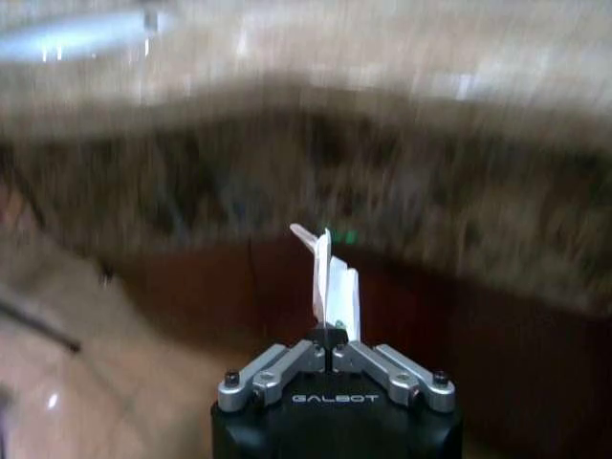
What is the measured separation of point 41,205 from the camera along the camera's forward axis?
0.492 meters

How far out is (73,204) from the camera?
474 millimetres
